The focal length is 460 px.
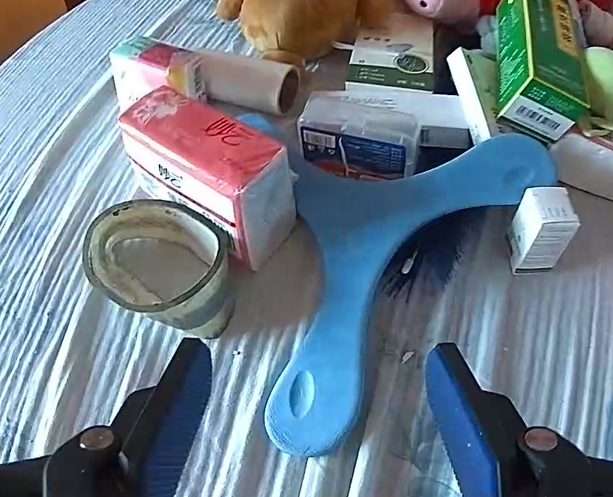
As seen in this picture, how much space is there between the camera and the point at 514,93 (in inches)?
11.82

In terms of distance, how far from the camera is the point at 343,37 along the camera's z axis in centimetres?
41.1

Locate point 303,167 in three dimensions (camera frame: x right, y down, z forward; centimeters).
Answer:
(-0.2, -5.8, 32.7)

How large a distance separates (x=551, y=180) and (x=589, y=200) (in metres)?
0.089

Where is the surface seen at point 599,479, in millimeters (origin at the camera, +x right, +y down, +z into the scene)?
(56, 45, 67)

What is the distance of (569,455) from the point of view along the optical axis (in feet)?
0.232

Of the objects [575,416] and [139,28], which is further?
[139,28]

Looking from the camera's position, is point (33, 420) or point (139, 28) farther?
point (139, 28)

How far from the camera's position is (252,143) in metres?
0.266

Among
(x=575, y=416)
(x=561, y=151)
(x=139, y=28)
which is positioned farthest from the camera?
(x=139, y=28)

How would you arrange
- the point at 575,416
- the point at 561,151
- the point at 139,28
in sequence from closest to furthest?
the point at 575,416 → the point at 561,151 → the point at 139,28

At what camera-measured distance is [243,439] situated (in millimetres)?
257

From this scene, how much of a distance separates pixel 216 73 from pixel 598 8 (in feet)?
1.437

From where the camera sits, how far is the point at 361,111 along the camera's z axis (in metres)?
0.318

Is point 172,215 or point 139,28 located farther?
point 139,28

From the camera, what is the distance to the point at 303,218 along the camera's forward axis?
0.324 meters

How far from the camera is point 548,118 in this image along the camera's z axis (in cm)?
30.3

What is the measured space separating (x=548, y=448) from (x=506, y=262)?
262 millimetres

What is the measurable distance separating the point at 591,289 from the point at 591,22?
0.321 m

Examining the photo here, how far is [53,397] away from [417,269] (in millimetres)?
266

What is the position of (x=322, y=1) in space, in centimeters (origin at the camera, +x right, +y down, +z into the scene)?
(1.4, -22.7, 38.1)

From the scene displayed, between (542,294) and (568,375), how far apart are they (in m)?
0.063

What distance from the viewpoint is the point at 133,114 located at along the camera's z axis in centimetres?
28.4
